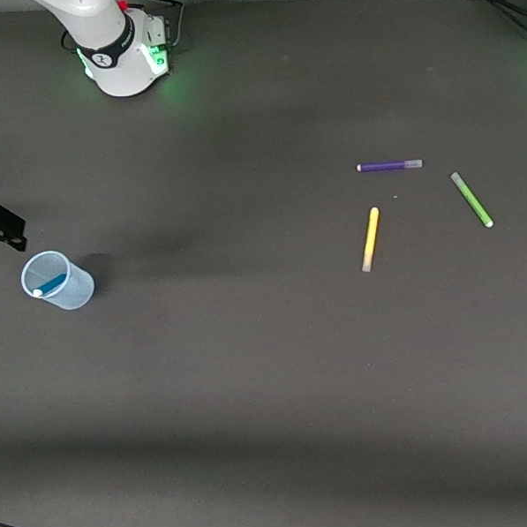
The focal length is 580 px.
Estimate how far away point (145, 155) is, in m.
1.212
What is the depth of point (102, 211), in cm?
117.1
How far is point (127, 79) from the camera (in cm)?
123.1
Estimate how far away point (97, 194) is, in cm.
118.6
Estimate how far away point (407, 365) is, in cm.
104.0
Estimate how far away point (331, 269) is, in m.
1.109
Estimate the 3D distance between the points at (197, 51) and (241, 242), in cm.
48.6
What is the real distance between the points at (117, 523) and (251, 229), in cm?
56.7
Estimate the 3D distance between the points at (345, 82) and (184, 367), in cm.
67.8
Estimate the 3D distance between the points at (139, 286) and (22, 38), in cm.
70.6
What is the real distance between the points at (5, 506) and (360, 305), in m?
0.700
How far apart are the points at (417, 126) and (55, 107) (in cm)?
79.4
